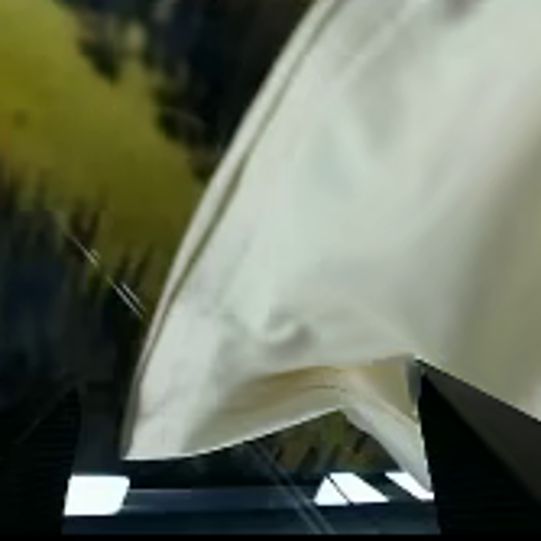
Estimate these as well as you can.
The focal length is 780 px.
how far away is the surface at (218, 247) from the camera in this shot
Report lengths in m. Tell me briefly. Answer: That's 0.268 meters.
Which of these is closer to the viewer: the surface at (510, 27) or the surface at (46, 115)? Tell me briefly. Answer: The surface at (46, 115) is nearer.
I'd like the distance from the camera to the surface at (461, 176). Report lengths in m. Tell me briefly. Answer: Estimated at 0.313 meters.
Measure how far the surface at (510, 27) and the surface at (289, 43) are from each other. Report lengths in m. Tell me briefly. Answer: About 0.094 meters.
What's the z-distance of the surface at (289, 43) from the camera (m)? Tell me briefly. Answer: Around 0.248 meters.
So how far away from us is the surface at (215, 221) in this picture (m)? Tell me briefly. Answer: Maybe 0.262 meters.
